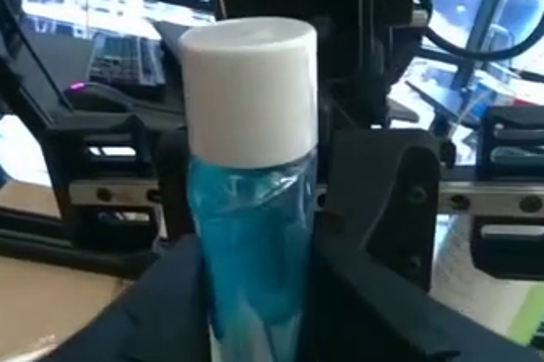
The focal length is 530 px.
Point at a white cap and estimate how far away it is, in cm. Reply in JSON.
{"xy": [247, 64], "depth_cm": 8.0}
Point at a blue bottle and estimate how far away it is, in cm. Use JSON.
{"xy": [247, 275], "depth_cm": 9.3}
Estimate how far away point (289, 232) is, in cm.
9.2
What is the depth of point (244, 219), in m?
0.090
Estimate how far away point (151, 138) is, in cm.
19.6
